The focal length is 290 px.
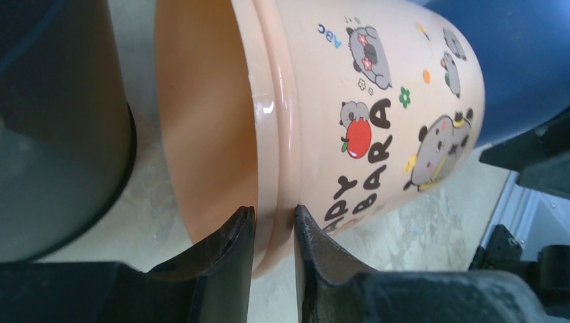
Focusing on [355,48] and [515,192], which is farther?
[515,192]

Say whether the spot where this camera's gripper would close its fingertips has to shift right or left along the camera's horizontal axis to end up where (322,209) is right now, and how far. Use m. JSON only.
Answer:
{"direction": "right", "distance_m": 0.026}

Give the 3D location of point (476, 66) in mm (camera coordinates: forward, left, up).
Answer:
(227, -149, 77)

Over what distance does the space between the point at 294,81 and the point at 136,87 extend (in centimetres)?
26.9

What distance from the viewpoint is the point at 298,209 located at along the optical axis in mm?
133

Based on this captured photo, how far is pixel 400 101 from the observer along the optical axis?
0.172 m

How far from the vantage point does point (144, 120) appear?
31.8cm

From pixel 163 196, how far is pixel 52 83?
0.726 ft

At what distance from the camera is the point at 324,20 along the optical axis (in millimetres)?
152

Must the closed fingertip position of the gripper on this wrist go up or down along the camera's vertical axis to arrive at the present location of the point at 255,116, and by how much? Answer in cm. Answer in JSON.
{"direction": "up", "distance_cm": 4.4}

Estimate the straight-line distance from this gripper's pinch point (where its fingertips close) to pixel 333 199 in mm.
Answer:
35

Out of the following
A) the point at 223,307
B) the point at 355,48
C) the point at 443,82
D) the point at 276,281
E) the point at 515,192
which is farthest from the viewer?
the point at 515,192

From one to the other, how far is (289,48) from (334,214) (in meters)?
0.095

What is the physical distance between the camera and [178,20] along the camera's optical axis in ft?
0.716

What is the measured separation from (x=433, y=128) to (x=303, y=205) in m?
0.112

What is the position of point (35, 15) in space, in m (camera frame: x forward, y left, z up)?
(0.079, 0.070, 0.041)

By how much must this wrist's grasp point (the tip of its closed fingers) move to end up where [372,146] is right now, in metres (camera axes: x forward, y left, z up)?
(0.016, -0.055, 0.034)

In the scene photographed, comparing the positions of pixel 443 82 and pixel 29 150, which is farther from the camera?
pixel 443 82

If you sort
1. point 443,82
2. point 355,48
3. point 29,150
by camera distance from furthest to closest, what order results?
point 443,82
point 355,48
point 29,150

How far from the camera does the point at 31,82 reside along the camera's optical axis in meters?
0.090

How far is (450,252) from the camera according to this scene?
1.538 feet

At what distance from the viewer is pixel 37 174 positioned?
0.425 ft

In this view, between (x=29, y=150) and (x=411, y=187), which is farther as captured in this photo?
(x=411, y=187)

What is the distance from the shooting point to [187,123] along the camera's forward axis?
0.263 metres

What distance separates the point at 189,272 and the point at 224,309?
0.016 m

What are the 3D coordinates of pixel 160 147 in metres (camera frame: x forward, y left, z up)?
(0.317, 0.142, 0.019)

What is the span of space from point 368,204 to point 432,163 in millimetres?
62
